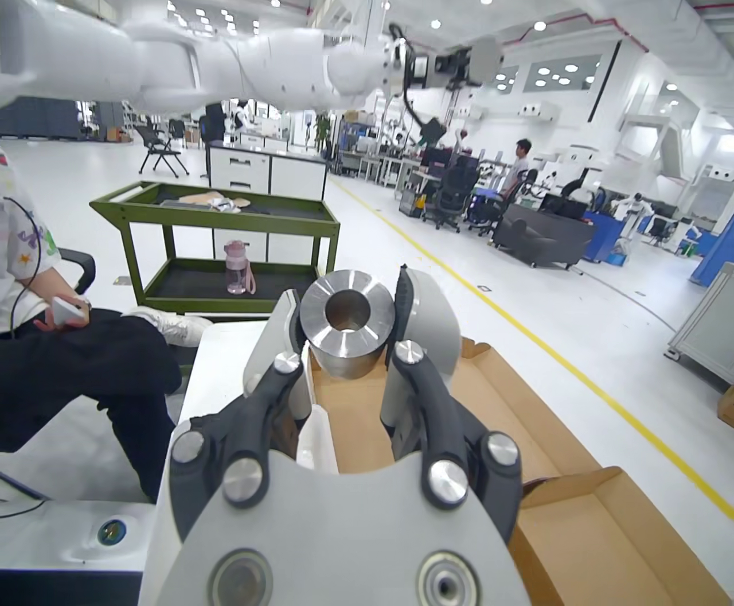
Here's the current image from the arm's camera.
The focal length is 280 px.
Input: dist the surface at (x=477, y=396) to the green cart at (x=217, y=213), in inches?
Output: 32.6
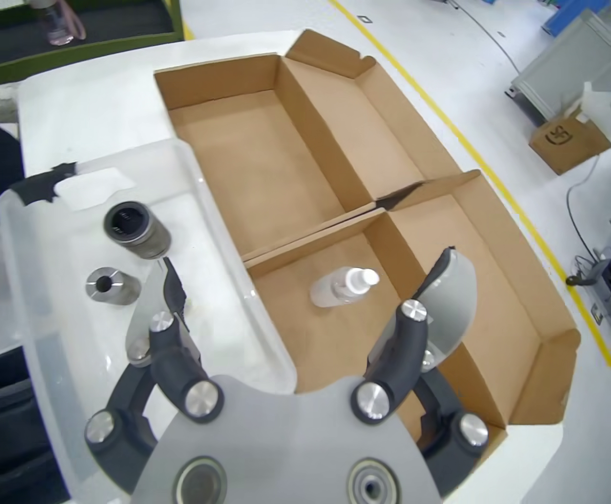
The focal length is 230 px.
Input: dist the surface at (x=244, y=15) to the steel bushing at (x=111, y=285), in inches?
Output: 76.9
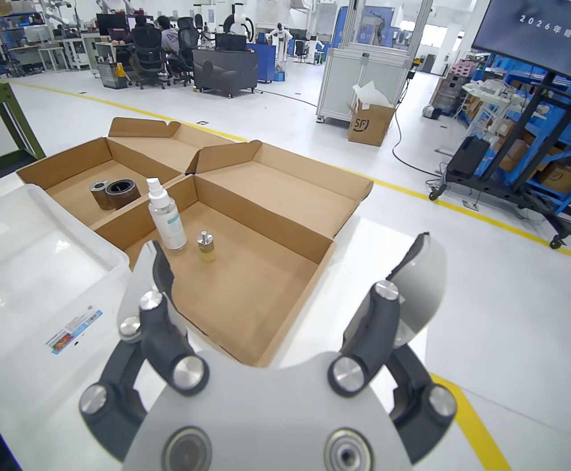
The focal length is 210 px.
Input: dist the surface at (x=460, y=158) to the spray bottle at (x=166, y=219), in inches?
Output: 83.5
